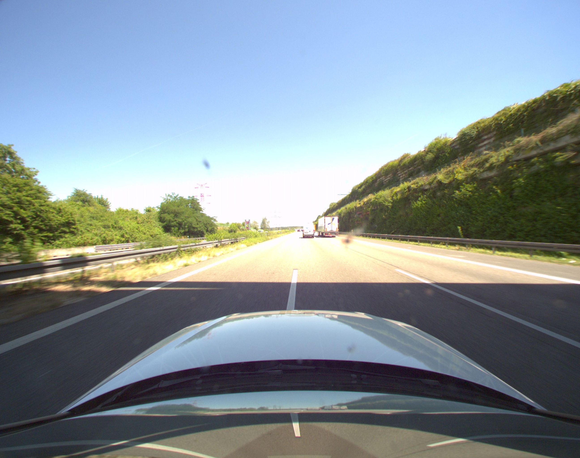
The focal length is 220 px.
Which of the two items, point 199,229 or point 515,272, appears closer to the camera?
point 515,272

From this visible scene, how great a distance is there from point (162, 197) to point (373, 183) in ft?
182

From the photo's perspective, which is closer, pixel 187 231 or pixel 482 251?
pixel 482 251

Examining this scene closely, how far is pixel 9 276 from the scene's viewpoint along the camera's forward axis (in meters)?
4.99

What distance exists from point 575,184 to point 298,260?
15275 millimetres

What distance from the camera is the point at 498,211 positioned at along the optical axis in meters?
15.3

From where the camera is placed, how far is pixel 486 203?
53.7ft

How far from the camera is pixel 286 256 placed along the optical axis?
12.4 metres

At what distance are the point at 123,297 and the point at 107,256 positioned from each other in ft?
11.7

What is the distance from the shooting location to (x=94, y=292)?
5.62m

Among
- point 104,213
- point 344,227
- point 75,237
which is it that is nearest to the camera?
point 75,237

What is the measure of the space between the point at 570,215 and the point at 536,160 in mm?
4277

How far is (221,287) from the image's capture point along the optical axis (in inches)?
230

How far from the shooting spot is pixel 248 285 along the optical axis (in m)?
5.93

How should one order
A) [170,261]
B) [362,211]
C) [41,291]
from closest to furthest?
[41,291] → [170,261] → [362,211]

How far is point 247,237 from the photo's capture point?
2688 cm

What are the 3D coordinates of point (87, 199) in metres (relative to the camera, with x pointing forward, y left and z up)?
(39.21, 37.31, 4.99)

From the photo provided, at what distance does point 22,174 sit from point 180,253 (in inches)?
1207

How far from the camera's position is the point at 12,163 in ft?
87.0

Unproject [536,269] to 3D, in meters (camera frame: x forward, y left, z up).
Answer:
(7.45, -8.32, -1.42)

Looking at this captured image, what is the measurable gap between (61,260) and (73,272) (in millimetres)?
469

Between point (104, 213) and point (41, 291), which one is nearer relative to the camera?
point (41, 291)

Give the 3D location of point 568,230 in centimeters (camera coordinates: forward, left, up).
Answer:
(1119, -1414, -15)
